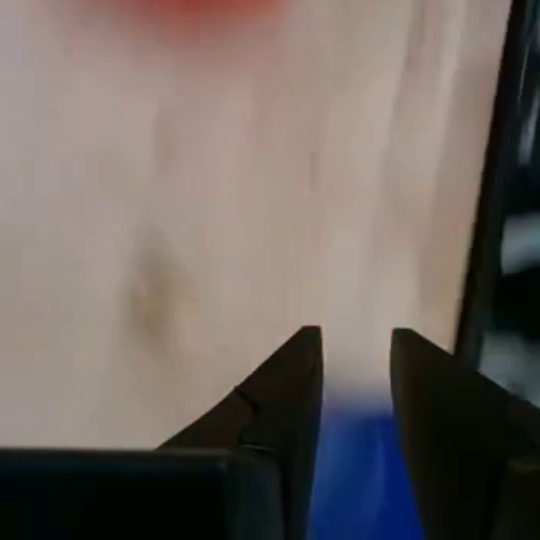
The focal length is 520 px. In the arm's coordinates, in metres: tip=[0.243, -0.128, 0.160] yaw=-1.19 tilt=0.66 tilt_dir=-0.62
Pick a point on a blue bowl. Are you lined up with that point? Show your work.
Blue bowl: pixel (353, 456)
Where the gripper would land, going straight down: (137, 294)
Offset right in the image ≈ 0.138 m
Offset up in the image ≈ -0.112 m
Image right, in the arm's axes = (cos(yaw), sin(yaw)) = (cos(-1.19), sin(-1.19)) = (0.372, -0.928)
Image up, in the arm's axes = (-sin(yaw), cos(yaw)) = (0.928, 0.372)
Move = offset right × image right + offset up × image up = 0.138 × (0.372, -0.928) + (-0.112) × (0.928, 0.372) = (-0.053, -0.170) m
Target = tip + move = (0.243, -0.128) + (-0.053, -0.170) = (0.190, -0.298) m
Distance to move = √((-0.053)² + (-0.170)²) = 0.178 m
Lined up (within 0.02 m)? 0.178 ≥ 0.02, so no
